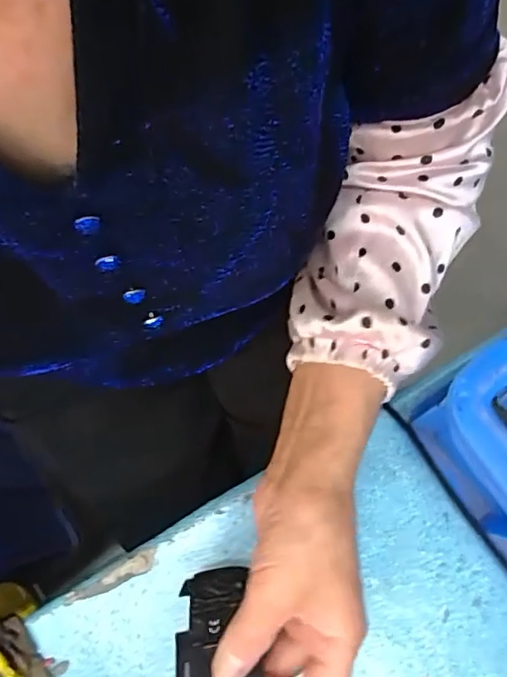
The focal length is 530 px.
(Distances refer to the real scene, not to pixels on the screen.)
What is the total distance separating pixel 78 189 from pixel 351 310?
5.97 inches

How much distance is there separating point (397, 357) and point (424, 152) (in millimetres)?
118

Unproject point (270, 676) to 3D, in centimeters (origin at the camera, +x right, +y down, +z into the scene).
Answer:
(0.9, 17.6, 26.2)

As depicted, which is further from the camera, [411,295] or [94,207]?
[411,295]

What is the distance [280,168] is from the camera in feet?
0.77

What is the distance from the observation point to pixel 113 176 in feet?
0.68

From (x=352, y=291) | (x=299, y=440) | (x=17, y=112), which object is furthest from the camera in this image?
(x=352, y=291)

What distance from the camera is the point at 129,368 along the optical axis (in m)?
0.40

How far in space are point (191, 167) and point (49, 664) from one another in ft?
1.02

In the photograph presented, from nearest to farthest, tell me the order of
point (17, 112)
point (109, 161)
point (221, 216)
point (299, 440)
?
point (17, 112) → point (109, 161) → point (221, 216) → point (299, 440)

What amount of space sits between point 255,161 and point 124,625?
0.957 ft

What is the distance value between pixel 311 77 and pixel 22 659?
36.1cm

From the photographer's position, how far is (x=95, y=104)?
0.18 metres

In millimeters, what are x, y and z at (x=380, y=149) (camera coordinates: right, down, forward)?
(75, -109, 312)

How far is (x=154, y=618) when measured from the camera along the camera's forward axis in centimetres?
33.3

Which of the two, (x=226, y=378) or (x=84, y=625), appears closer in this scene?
(x=84, y=625)

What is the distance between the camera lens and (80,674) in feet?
1.06

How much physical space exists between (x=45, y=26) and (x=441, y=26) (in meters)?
0.17

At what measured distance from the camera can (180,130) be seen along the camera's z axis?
20.4cm

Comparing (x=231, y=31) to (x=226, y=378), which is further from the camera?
(x=226, y=378)

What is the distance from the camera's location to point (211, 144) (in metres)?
0.21

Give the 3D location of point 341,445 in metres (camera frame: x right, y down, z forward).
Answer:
(0.047, 0.057, 0.271)

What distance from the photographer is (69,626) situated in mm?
331
